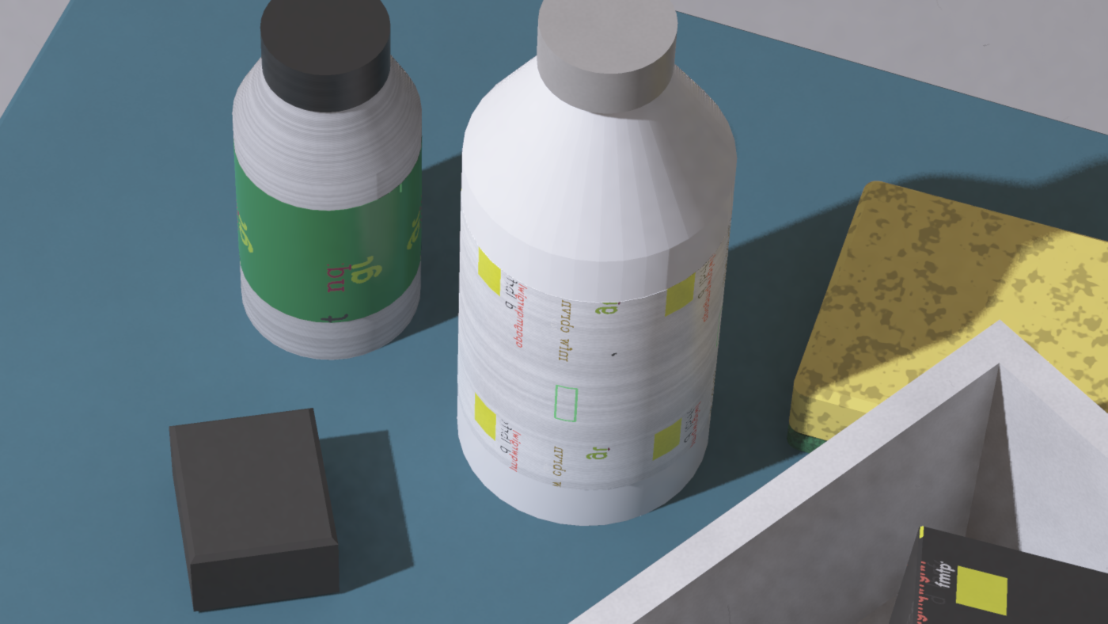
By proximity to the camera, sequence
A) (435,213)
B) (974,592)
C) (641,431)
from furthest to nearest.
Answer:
(435,213) > (641,431) > (974,592)

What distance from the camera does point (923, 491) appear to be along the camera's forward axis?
0.92m

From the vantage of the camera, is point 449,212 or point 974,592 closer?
point 974,592

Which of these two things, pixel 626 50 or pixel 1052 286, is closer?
pixel 626 50

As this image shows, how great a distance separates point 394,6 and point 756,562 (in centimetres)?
24.3

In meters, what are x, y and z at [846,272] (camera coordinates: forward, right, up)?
(0.976, 0.071, 0.010)

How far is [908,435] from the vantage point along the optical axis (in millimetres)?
888

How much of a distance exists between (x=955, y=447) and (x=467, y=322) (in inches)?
4.57

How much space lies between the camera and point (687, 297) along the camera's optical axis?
0.90 m

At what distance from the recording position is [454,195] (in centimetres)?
101.9

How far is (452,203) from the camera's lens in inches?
40.06

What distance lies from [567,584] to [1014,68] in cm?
134.6

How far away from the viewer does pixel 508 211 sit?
881 millimetres

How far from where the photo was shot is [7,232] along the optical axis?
3.305 feet

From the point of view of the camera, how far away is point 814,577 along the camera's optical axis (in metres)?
0.90

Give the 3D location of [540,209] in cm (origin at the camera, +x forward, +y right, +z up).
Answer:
(87.7, -0.3, 2.2)

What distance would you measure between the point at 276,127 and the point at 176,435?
7.7 centimetres
